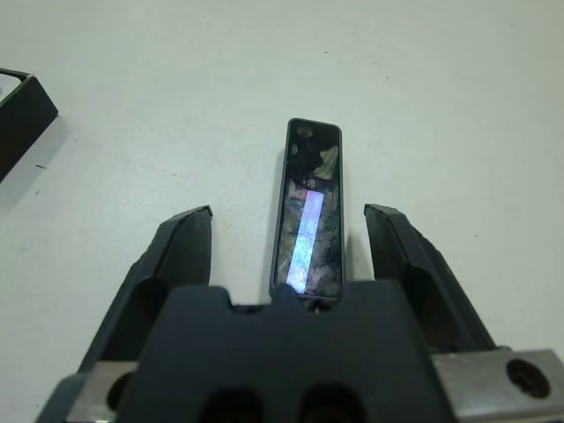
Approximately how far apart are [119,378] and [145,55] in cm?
20.8

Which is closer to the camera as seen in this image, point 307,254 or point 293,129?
point 307,254

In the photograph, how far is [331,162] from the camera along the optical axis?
0.14m

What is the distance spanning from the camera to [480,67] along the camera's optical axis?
0.23m

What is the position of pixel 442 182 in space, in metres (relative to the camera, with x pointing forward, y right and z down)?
(0.165, 0.096, -0.027)

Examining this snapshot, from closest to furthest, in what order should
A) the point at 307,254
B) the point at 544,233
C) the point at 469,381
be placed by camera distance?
1. the point at 469,381
2. the point at 307,254
3. the point at 544,233

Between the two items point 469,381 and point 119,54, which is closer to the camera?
point 469,381

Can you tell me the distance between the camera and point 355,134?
17.3cm

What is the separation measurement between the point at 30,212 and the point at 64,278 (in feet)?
0.13

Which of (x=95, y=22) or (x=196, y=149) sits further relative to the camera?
(x=95, y=22)

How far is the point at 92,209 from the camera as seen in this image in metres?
0.13

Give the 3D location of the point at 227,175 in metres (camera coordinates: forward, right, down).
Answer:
(0.146, -0.035, -0.028)

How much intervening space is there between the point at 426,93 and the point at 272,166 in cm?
14.1

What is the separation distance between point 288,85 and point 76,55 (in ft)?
0.48

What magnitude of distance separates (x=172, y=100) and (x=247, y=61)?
0.211ft

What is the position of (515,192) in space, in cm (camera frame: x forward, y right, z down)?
(17.0, 14.7, -2.2)

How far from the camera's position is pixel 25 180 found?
129 mm

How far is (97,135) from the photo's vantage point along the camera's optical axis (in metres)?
0.15

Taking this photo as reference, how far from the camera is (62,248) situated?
0.386 ft

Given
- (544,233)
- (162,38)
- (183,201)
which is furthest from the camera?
(162,38)

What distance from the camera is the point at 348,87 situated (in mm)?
192

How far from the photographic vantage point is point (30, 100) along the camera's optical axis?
13.1cm

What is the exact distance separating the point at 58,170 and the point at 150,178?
0.151 feet
